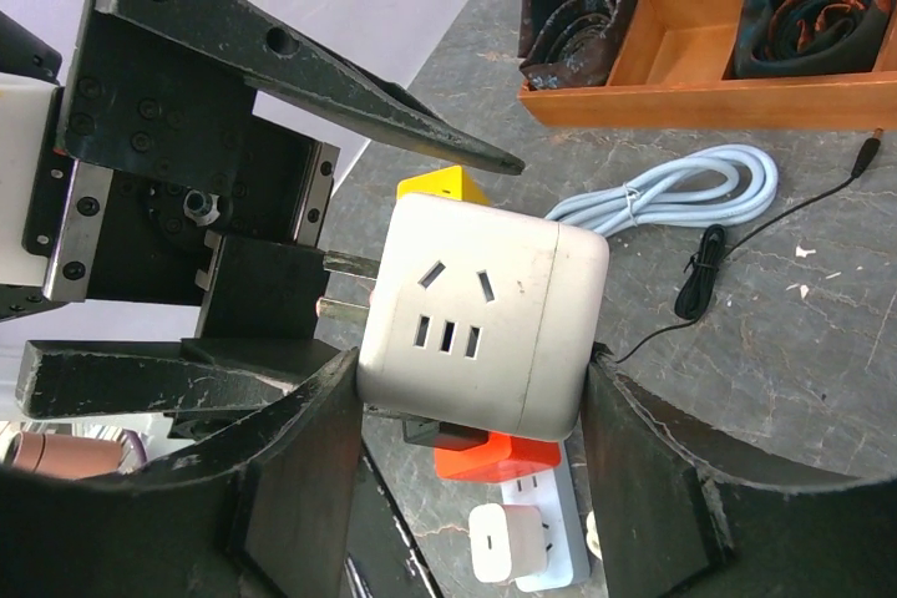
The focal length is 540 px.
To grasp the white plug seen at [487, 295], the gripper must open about 6 centimetres.
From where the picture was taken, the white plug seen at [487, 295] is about 13 centimetres away.
